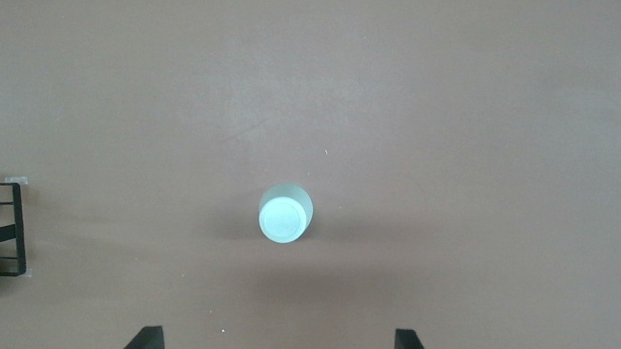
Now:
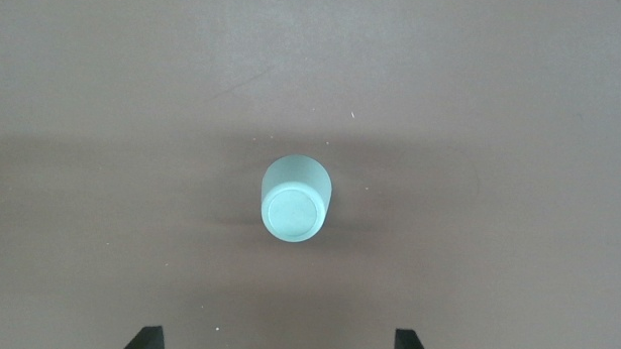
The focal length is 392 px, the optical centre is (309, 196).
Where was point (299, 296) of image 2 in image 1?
[290, 299]
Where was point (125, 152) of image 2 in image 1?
[154, 185]
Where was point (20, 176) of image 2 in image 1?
[71, 205]
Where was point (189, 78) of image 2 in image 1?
[204, 128]
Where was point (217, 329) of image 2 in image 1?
[223, 331]
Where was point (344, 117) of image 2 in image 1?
[320, 154]
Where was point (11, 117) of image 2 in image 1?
[69, 160]
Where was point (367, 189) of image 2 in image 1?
[340, 208]
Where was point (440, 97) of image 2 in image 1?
[390, 137]
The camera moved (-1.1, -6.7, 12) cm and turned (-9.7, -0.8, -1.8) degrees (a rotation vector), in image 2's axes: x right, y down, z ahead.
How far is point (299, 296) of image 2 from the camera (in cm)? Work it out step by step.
Same point in image 1: (290, 299)
Lens distortion: small
With the camera's turn undone = (290, 299) rotated by (9.7, 0.8, 1.8) degrees = (294, 230)
Shift in y = 230 - 296 = -66 px
Pixels from centre = 230 - 196 = 34 px
Depth = (focal length · move down - pixels from centre · move ahead) / shift = (392 · (-6.7) - 34 · 12) / (-66) = (-2626.4 - 408) / (-66) = -3034.4 / (-66) = 46.0 cm
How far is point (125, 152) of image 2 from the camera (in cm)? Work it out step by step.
Same point in image 1: (154, 185)
Lens distortion: small
With the camera's turn undone = (154, 185) rotated by (9.7, 0.8, 1.8) degrees = (159, 113)
Shift in y = 113 - 152 = -39 px
Pixels from centre = 113 - 196 = -83 px
Depth = (focal length · move down - pixels from centre · move ahead) / shift = (392 · (-6.7) - (-83) · 12) / (-39) = (-2626.4 - (-996)) / (-39) = -1630.4 / (-39) = 41.8 cm
